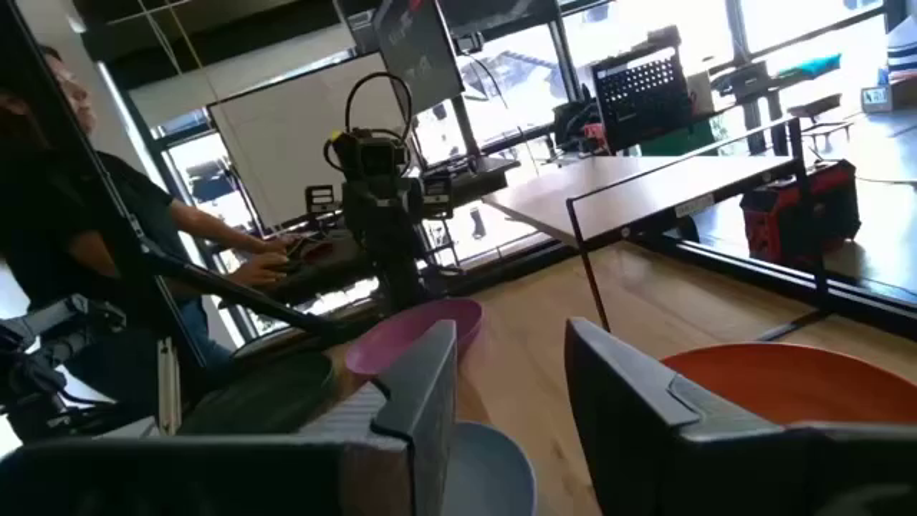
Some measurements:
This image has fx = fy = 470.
To get rid of the part of the orange plate seen at (x=797, y=384) with a single half-width crop, which side should I cut away, left or right?
Answer:
Right.
Which side edge, left or right, could the orange plate seen at (x=797, y=384) reach only after the longer sideways trip?
Answer:
Left.
